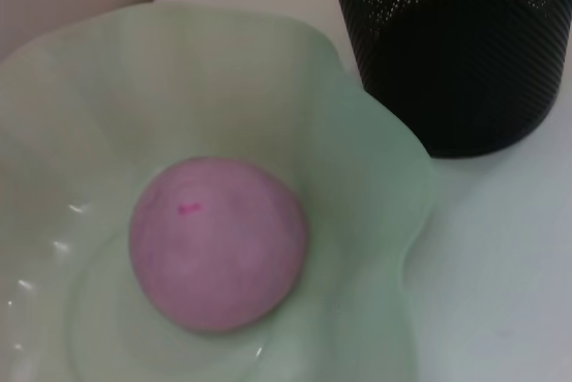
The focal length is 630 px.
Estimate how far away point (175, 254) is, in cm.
21.3
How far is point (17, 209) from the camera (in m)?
0.266
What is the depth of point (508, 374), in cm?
21.5
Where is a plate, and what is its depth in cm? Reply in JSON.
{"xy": [353, 167], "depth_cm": 21.9}
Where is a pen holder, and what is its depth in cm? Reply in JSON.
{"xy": [456, 63], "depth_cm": 20.7}
